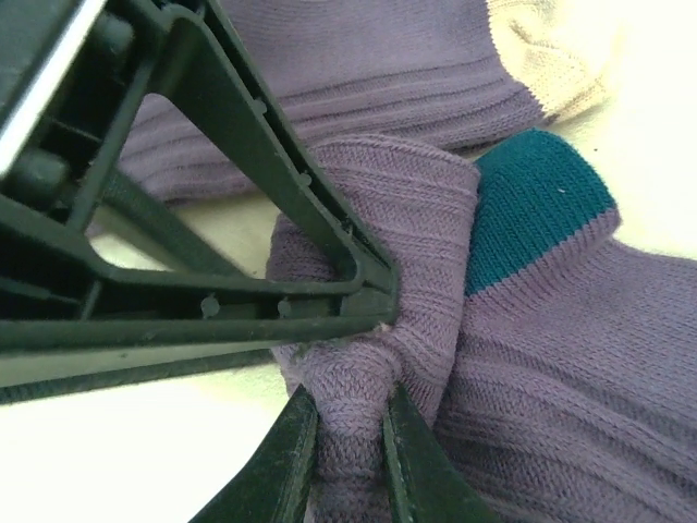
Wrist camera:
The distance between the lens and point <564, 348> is 105mm.
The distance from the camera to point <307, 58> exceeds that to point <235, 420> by 37mm.
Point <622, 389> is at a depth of 99mm.
